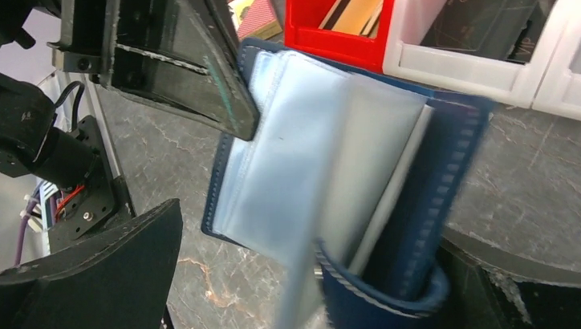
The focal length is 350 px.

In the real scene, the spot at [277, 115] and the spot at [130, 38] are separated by 8.8 centimetres, point to point.
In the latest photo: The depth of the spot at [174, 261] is 13.7 centimetres.
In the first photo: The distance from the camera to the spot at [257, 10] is 45.3 centimetres.
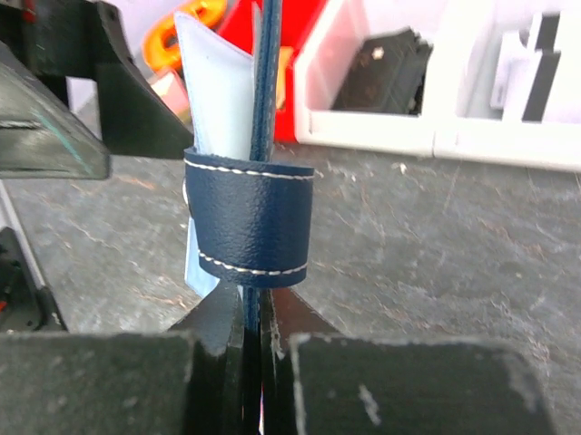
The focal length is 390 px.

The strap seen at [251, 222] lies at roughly 8.2 centimetres from the camera.
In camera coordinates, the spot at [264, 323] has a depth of 8.5 centimetres.
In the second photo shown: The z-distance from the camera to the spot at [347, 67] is 40.6 centimetres.
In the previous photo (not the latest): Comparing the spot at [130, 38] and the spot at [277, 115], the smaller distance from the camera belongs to the spot at [277, 115].
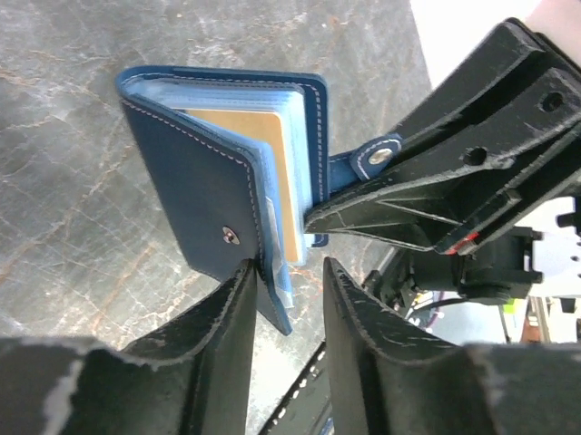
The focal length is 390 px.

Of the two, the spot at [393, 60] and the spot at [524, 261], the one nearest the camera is the spot at [524, 261].
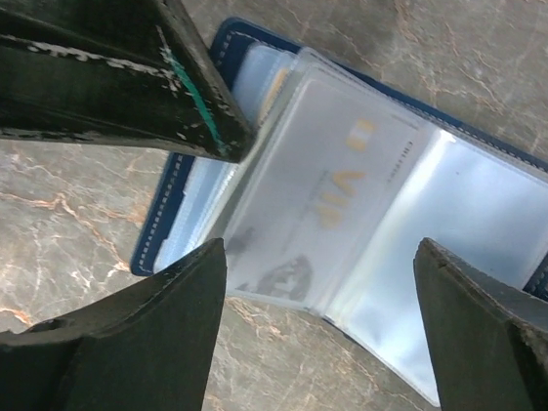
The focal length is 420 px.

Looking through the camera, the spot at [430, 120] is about 15.5 centimetres away.
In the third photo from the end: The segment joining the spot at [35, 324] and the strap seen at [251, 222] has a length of 42.6 centimetres.
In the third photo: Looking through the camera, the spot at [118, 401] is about 4.8 centimetres away.
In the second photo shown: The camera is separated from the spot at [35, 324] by 39.5 centimetres.
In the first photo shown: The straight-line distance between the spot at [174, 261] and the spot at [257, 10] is 39.6 centimetres.
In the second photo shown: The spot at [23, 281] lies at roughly 43.6 centimetres from the camera.
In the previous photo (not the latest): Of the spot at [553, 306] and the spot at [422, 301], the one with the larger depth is the spot at [553, 306].
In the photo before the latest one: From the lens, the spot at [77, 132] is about 21.7 centimetres away.
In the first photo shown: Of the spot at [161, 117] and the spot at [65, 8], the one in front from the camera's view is the spot at [65, 8].
